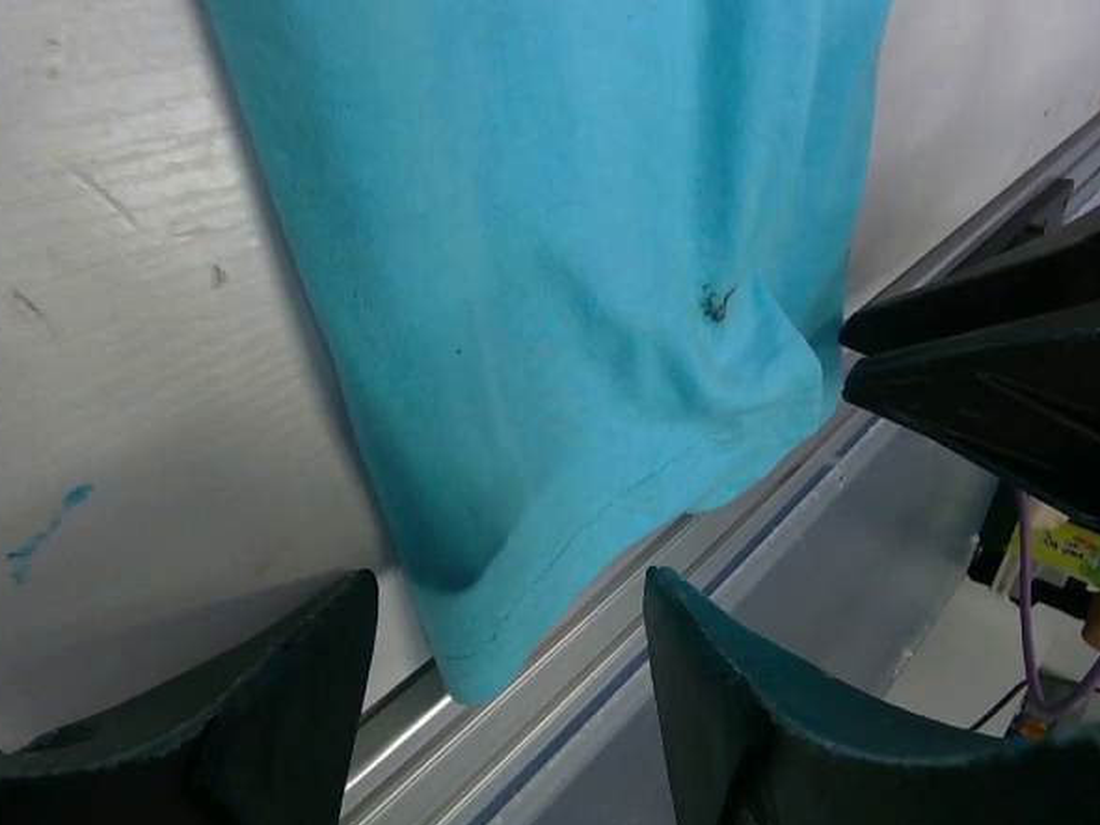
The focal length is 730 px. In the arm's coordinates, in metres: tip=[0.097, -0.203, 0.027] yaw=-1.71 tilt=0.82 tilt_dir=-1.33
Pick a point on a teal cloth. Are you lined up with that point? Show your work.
Teal cloth: at (568, 215)
Where the gripper would land if lowered straight down: (469, 543)
Offset right in the picture ≈ 0.033 m
Offset up in the picture ≈ 0.063 m
Picture right, in the arm's axes = (cos(yaw), sin(yaw)) = (cos(-1.71), sin(-1.71)) = (-0.139, -0.990)
Picture up, in the arm's axes = (-sin(yaw), cos(yaw)) = (0.990, -0.139)
Move = offset right × picture right + offset up × picture up = 0.033 × (-0.139, -0.990) + 0.063 × (0.990, -0.139) = (0.058, -0.041) m
Goal = tip + move = (0.097, -0.203) + (0.058, -0.041) = (0.155, -0.244) m
Distance to move = √(0.058² + (-0.041)²) = 0.071 m
Lined up (within 0.02 m)? 0.071 ≥ 0.02, so no
